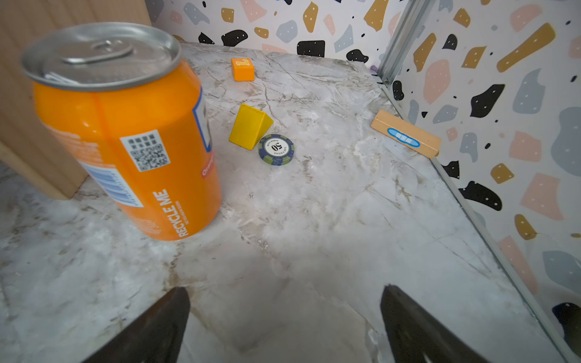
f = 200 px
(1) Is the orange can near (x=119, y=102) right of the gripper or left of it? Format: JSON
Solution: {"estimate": "left"}
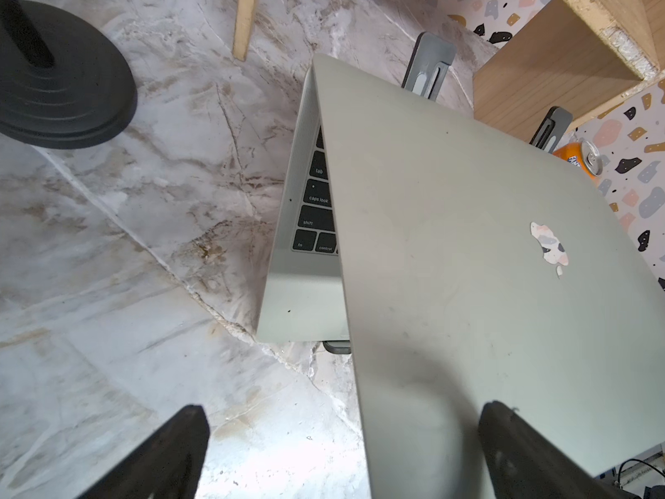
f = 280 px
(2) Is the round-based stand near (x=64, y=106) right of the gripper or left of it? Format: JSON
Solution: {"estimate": "left"}
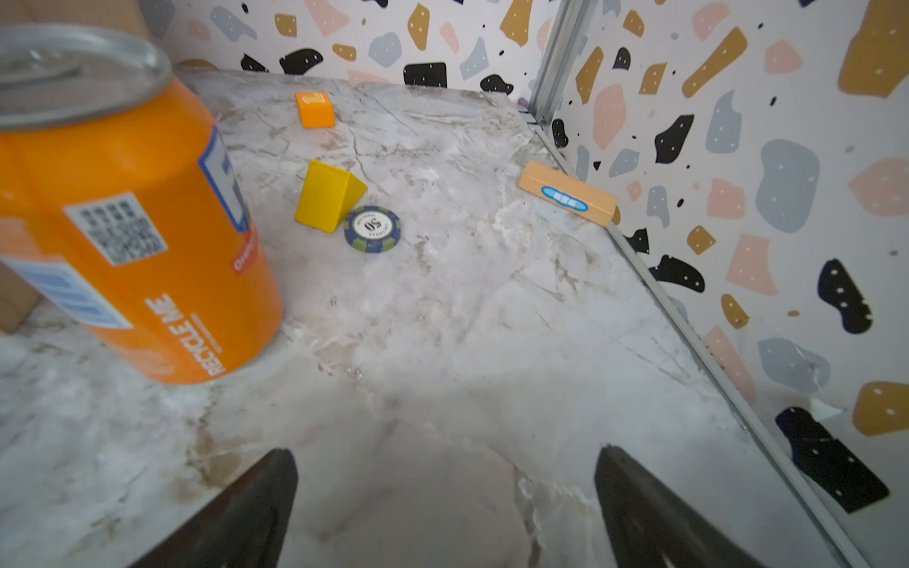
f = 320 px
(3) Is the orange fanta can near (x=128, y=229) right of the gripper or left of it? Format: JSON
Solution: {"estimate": "left"}
